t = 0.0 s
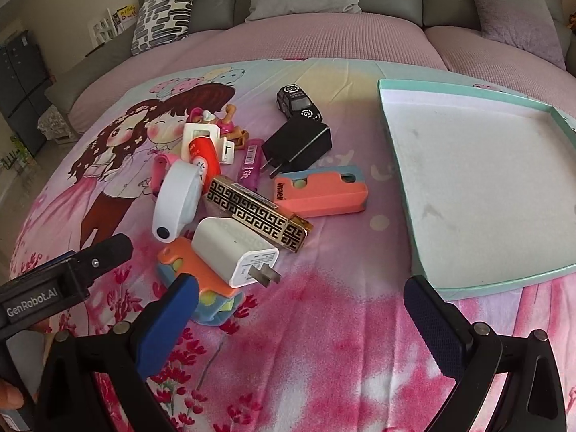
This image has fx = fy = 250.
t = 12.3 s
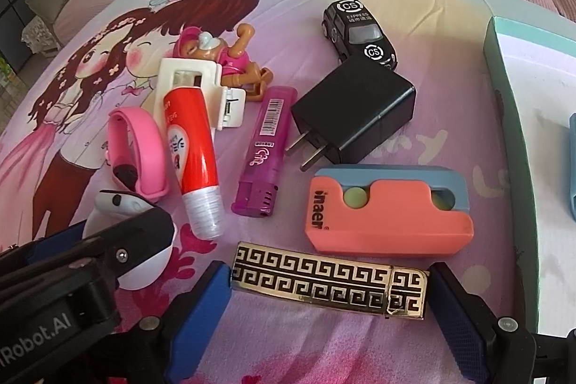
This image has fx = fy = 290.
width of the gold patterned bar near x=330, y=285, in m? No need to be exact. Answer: Around 0.02 m, I'd say.
